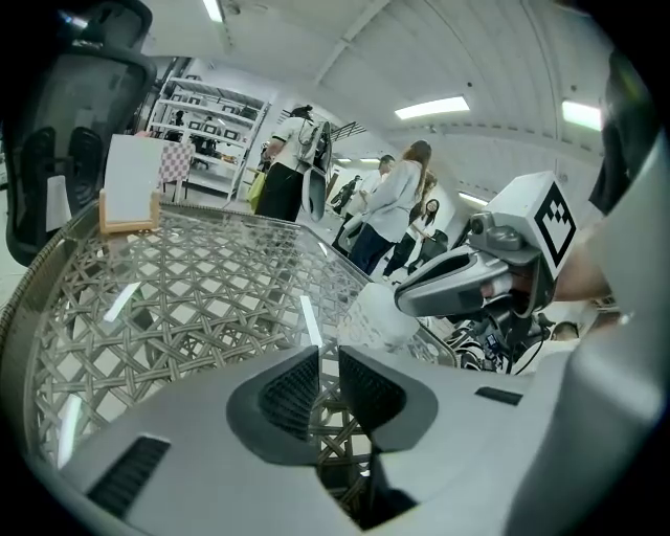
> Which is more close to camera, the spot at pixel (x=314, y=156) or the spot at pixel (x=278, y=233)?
the spot at pixel (x=278, y=233)
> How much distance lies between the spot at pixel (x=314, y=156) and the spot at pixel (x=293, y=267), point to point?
123 centimeters
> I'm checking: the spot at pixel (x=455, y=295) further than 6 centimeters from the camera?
yes
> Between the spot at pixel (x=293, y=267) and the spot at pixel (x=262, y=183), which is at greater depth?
the spot at pixel (x=262, y=183)
